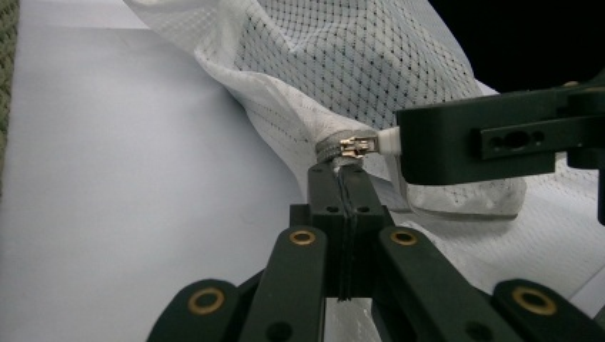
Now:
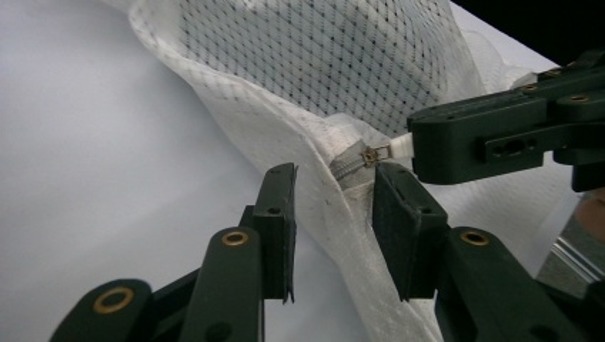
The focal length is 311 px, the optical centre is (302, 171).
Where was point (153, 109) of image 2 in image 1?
[194, 126]
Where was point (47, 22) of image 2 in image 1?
[131, 56]
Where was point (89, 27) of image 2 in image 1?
[160, 63]
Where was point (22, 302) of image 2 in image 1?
[37, 253]
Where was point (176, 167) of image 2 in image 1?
[200, 172]
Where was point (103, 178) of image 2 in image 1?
[136, 170]
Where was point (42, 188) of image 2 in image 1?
[85, 168]
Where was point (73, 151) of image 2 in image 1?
[119, 146]
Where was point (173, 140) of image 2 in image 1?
[204, 151]
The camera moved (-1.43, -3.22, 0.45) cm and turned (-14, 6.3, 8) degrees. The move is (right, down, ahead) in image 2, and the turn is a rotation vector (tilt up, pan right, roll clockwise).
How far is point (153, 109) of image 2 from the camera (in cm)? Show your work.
Same point in image 1: (194, 126)
Lens distortion: small
Corrected for the turn = (194, 126) rotated by (14, -6.3, -8) degrees = (134, 60)
Disparity in y = 60 − 109 = -49 px
Pixels from centre = 60 − 171 = -111 px
Depth = (focal length × move down − pixels from centre × move ahead) / disparity = (311 × (-3.22) − (-111) × 0.45) / (-49) = (-1001.42 − (-49.95)) / (-49) = -951.47 / (-49) = 19.4 cm
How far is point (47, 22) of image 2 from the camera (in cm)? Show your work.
Same point in image 1: (131, 56)
Lens distortion: small
Corrected for the turn = (131, 56) rotated by (14, -6.3, -8) degrees = (33, -20)
Disparity in y = -20 − 22 = -42 px
Pixels from centre = -20 − 171 = -191 px
Depth = (focal length × move down − pixels from centre × move ahead) / disparity = (311 × (-3.22) − (-191) × 0.45) / (-42) = (-1001.42 − (-85.95)) / (-42) = -915.47 / (-42) = 21.8 cm
